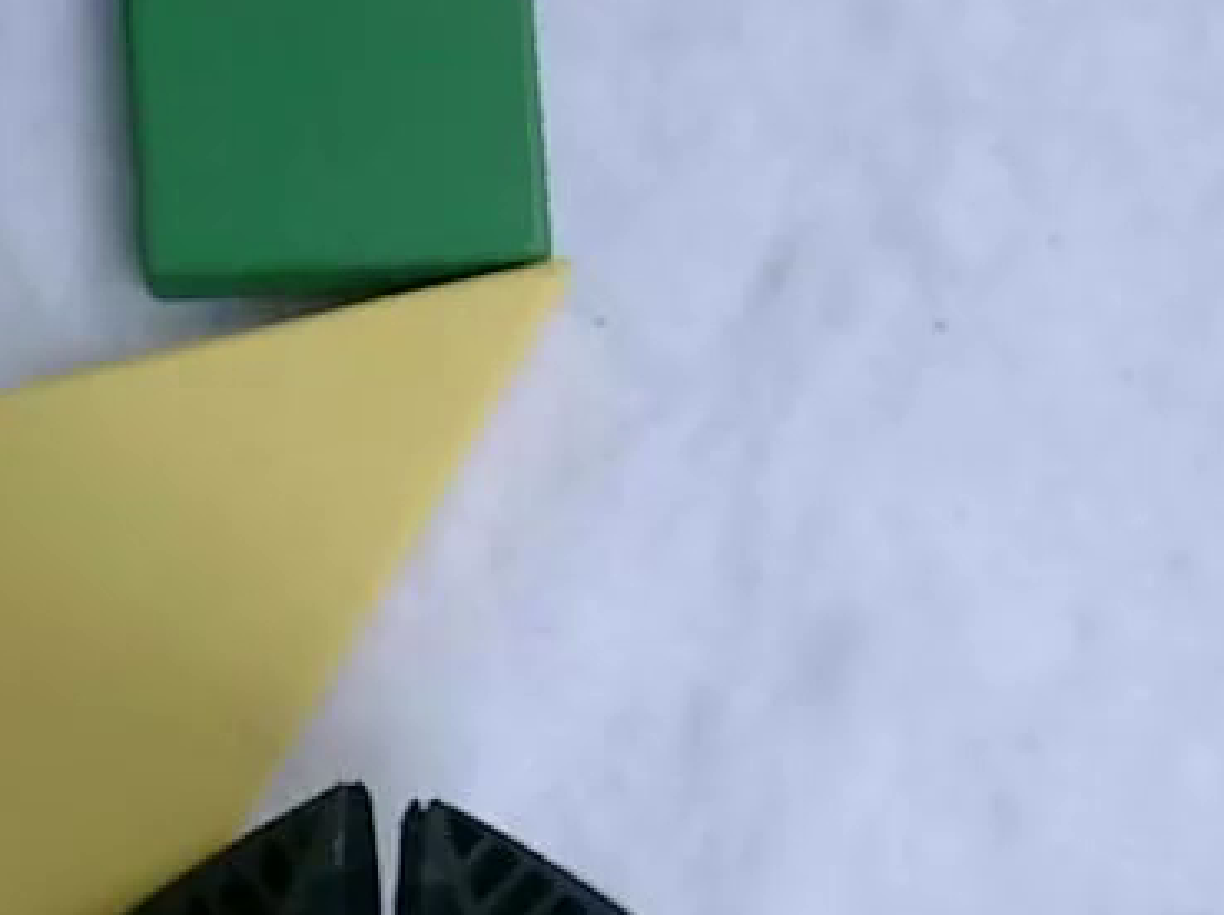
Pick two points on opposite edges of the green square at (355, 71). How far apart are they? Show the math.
Real size ~ 3.7 cm
Edges: (127, 87), (534, 60)
Apparent size = sqrt((534 - 127)**2 + (87 - 60)**2) = 408 px
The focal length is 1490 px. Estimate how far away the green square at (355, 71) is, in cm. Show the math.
Depth = focal length * real size / apparent size = 1490 * 3.7 / 408 = 13.5 cm
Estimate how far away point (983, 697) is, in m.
0.142
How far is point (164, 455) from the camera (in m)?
0.133
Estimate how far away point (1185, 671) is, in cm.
14.3
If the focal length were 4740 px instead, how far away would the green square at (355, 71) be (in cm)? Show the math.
Depth = focal length * real size / apparent size = 4740 * 3.7 / 408 = 43.0 cm
